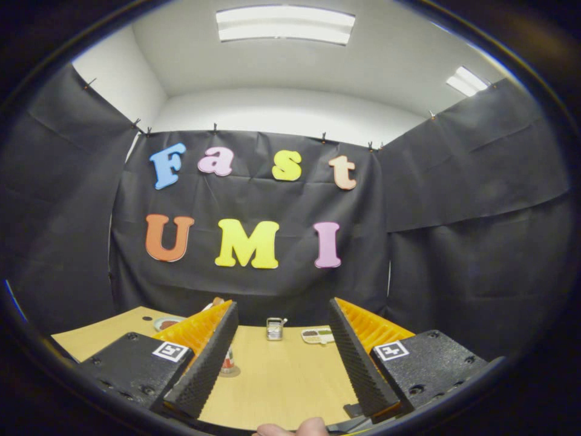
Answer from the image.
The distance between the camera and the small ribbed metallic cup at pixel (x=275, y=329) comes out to 29.1 in.
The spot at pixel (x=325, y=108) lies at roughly 65.1 in from the camera.
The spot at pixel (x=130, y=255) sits 36.5 in from the camera.
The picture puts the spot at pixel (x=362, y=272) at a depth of 42.8 in.
